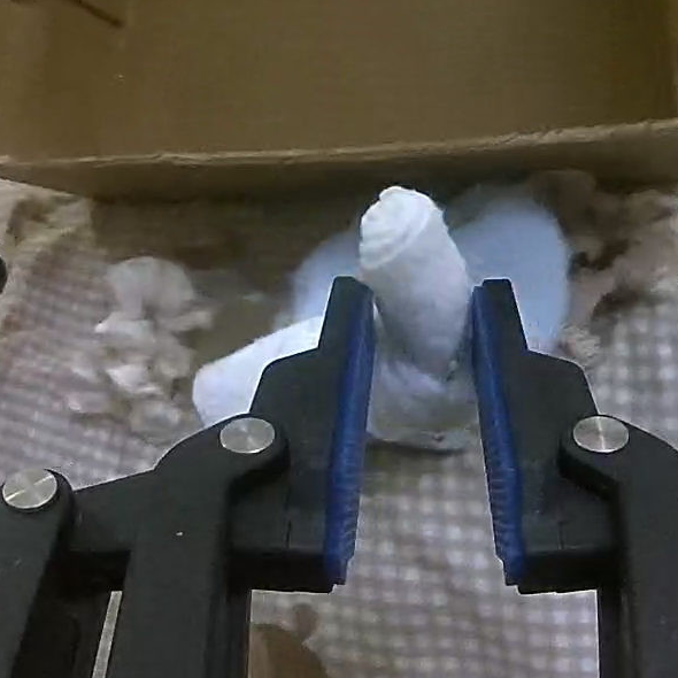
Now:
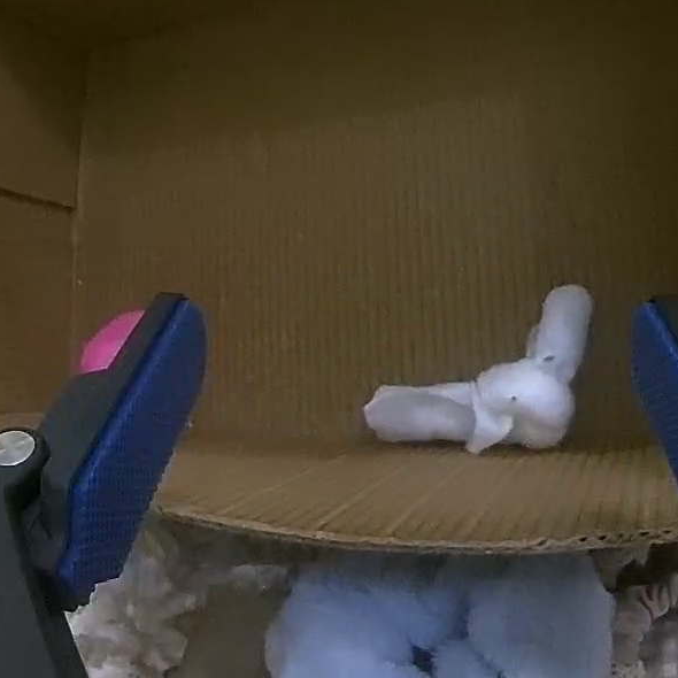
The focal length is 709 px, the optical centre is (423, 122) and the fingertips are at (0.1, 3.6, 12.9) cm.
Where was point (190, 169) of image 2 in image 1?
out of view
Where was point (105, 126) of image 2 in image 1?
out of view
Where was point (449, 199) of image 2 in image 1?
[438, 10]
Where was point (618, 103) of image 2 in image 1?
out of view
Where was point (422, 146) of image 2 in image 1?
out of view
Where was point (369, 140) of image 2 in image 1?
out of view
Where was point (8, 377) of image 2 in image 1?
[61, 142]
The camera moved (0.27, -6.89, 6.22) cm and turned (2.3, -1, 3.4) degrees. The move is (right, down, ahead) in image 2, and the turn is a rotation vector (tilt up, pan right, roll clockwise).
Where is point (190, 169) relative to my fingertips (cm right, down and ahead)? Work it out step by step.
In image 1: out of view, so can't triangulate
Depth by eye ≈ 27.9 cm
Right of the camera ≈ -9.6 cm
Down from the camera ≈ 1.9 cm
Offset = (right, down, depth) - fingertips = (-9.6, 1.9, 27.9) - (0.1, 3.6, 12.9) = (-9.7, -1.7, 15.0) cm
Between the fingers? no
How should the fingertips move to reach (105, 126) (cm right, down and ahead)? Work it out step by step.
In image 1: out of view, so can't triangulate
Depth by eye ≈ 30.3 cm
Right of the camera ≈ -14.7 cm
Down from the camera ≈ 0.2 cm
Offset = (right, down, depth) - fingertips = (-14.7, 0.2, 30.3) - (0.1, 3.6, 12.9) = (-14.8, -3.4, 17.4) cm
Between the fingers? no
